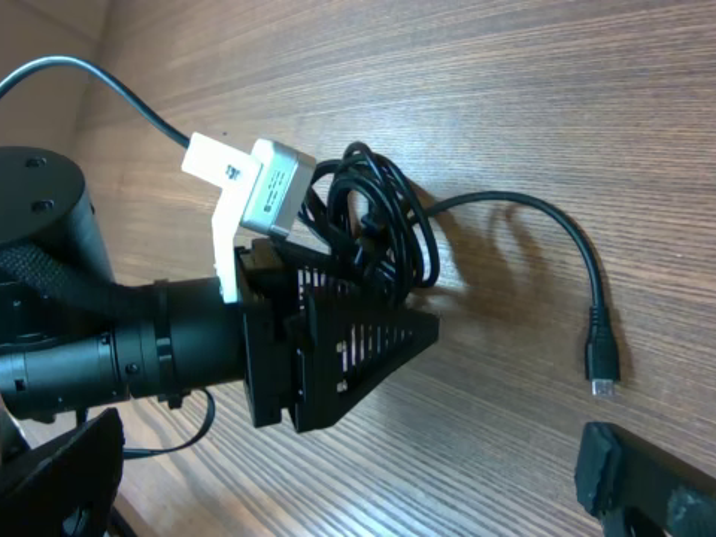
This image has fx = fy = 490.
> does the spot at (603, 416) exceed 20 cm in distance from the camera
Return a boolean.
True
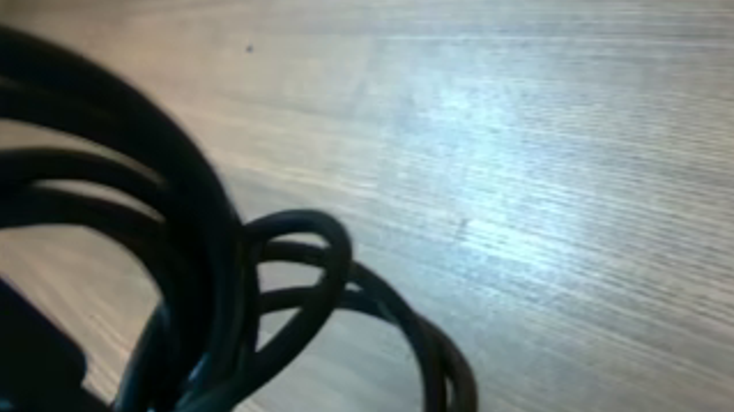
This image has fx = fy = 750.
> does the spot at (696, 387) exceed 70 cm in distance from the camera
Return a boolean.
False
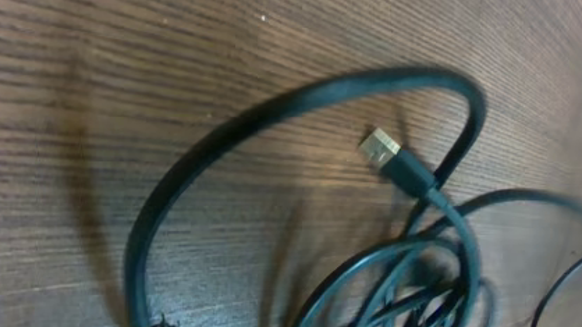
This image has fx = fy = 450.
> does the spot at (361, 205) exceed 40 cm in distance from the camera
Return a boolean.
False
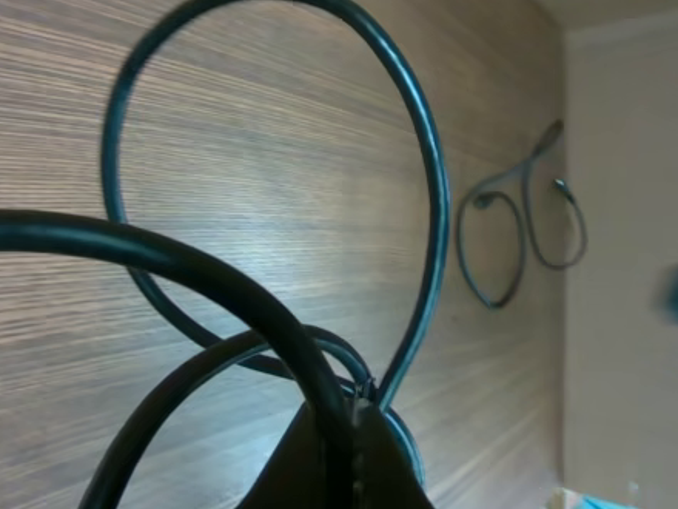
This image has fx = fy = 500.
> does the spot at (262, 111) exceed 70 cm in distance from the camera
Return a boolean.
False
